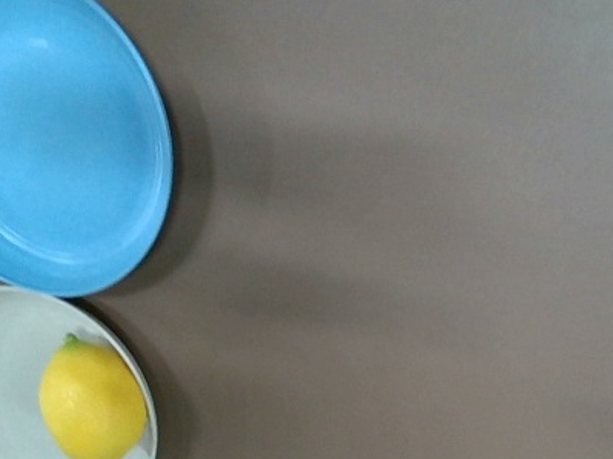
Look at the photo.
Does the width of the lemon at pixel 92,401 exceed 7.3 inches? no
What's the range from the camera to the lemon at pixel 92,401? 0.382 metres
